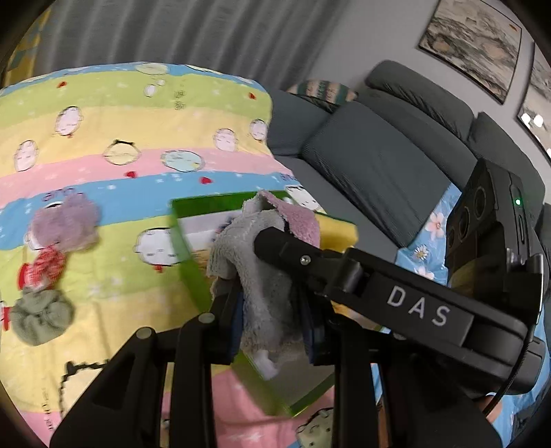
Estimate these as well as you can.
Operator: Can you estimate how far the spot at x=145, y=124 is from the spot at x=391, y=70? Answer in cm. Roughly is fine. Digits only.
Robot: 107
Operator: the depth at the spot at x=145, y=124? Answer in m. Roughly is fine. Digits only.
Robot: 0.40
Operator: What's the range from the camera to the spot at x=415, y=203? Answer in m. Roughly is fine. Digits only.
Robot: 0.59
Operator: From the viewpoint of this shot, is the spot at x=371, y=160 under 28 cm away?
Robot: no
